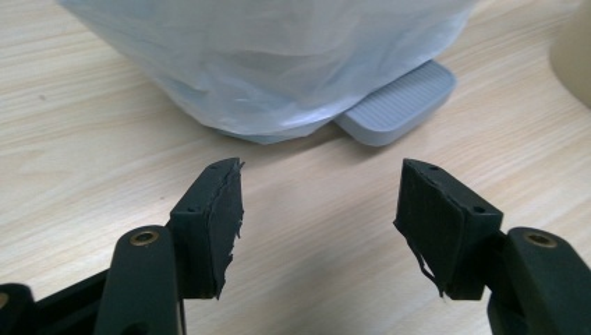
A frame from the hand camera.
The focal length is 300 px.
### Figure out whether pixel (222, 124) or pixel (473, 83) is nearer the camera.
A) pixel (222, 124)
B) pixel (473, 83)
A)

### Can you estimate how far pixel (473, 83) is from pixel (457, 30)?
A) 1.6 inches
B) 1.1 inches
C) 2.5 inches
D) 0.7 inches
C)

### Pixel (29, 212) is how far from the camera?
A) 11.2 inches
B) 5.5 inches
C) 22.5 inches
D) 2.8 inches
B)

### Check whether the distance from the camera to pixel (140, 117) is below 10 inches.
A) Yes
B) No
A)

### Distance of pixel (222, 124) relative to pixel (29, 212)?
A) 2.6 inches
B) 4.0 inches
B)

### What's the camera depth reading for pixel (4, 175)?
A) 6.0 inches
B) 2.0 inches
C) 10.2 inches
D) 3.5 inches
A)

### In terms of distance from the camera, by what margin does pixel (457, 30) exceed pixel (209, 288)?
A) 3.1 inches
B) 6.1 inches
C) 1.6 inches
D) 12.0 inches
A)

